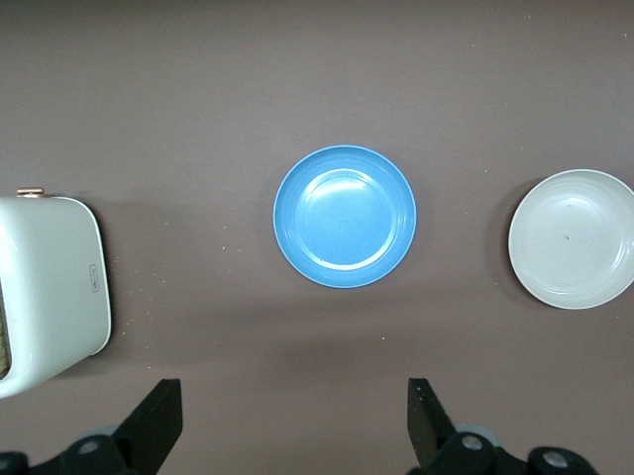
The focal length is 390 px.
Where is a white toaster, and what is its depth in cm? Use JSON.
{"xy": [53, 284], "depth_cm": 44.1}
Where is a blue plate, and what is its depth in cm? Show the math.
Location: (344, 210)
Endpoints: (273, 216), (415, 216)
Span in pixels = 415 - 273 = 142 px
True span ≈ 19.7 cm
Depth = focal length · true span / span in pixels = 390 · 19.7 / 142 = 54.1 cm
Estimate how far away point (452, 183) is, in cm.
55.2
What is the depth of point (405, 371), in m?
0.571
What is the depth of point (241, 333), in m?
0.568
